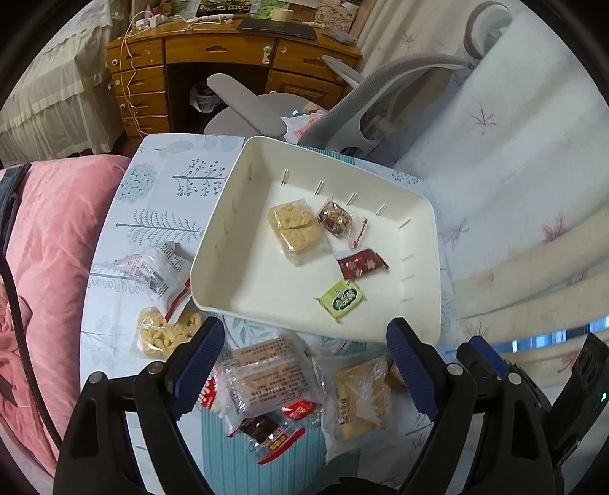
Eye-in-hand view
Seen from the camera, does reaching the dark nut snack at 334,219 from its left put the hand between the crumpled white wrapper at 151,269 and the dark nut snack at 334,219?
yes

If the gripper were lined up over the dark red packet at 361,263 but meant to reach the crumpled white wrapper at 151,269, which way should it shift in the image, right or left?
left

